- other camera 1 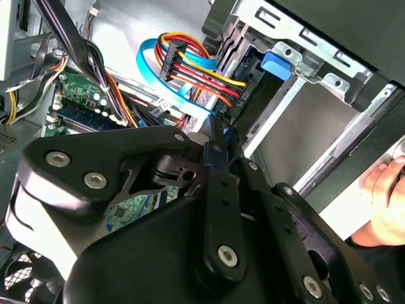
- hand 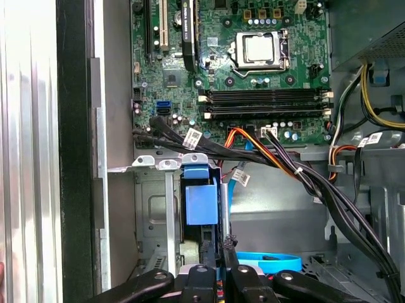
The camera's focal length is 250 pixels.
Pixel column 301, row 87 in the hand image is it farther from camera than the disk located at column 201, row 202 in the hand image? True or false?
true
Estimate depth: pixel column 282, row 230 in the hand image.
32.5 cm
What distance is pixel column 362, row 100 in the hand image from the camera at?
29.1 cm
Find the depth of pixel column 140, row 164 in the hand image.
16.6 cm
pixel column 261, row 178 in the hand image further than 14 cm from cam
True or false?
true
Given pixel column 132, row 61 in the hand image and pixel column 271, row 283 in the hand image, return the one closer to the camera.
pixel column 271, row 283 in the hand image
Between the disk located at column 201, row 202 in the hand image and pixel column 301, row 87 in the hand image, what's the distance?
22.3 cm
